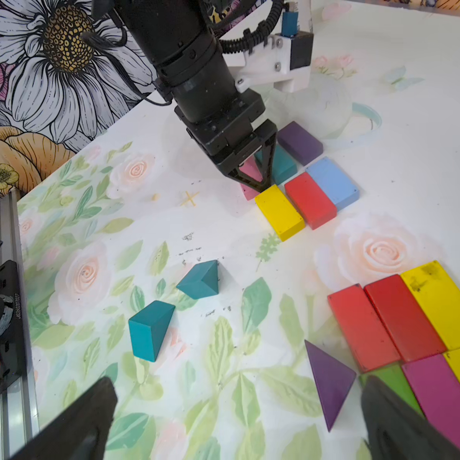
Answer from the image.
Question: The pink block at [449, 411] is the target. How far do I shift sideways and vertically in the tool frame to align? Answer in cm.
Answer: right by 13.7 and down by 7.9

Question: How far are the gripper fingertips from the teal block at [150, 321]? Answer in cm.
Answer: 19.0

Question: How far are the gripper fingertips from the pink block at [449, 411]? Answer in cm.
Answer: 16.4

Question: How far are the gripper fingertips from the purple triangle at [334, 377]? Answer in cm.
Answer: 12.0

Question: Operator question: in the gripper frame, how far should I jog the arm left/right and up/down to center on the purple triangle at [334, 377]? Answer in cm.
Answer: right by 6.9 and down by 7.6

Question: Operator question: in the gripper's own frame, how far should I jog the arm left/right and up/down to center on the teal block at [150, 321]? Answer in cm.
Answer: left by 8.9 and down by 9.8

